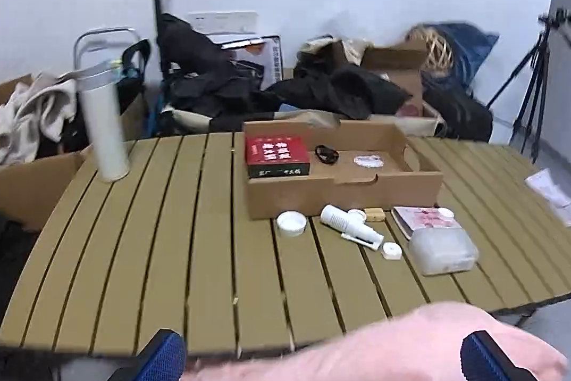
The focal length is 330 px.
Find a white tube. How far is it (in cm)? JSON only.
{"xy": [351, 224], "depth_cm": 45.2}
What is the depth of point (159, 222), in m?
0.449
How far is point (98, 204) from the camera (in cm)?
46.3
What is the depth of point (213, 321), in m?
0.341
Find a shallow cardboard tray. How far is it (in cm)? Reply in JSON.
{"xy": [345, 195], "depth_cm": 48.1}
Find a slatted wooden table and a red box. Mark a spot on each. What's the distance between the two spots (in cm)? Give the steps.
Slatted wooden table: pixel (196, 250), depth: about 41.4 cm
Red box: pixel (277, 156), depth: about 54.9 cm
Difference across the image: about 18.2 cm
Depth difference = 54.9 - 41.4 = 13.5 cm
Distance = sqrt(difference across the image^2 + depth difference^2) = sqrt(18.2^2 + 13.5^2) = 22.7 cm
